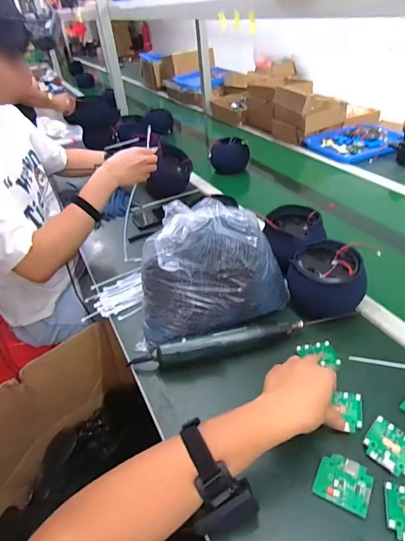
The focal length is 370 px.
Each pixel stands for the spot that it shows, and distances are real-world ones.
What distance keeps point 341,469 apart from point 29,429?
720 millimetres

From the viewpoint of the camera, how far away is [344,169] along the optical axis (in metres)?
1.247

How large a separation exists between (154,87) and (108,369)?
2206mm

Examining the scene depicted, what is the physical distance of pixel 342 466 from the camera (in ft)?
1.483

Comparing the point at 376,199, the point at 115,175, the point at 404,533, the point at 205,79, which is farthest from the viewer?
the point at 205,79

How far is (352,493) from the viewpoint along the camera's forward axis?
1.404 feet

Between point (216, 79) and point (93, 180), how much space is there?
5.460 ft

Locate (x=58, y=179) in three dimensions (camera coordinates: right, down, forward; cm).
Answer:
(-51.0, -32.4, 131.4)

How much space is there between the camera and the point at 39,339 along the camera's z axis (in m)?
1.075

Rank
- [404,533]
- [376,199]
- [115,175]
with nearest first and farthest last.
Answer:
[404,533], [115,175], [376,199]

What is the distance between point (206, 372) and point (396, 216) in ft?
3.017

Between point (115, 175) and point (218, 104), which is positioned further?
point (218, 104)

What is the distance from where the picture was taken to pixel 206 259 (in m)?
0.592

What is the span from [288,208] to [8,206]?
62.1 centimetres

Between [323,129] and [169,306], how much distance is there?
1.121 m

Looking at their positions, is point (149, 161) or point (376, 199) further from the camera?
point (376, 199)

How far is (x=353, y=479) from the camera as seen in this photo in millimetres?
439

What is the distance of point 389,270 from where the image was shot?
77.2 cm

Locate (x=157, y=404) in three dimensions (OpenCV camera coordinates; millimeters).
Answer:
(-69, 205, 574)

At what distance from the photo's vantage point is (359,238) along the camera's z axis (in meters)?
0.801

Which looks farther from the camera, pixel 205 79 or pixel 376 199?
pixel 205 79

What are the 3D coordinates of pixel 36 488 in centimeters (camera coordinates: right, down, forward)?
(-39.1, 51.5, 90.2)

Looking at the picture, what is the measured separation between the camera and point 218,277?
58.7 cm
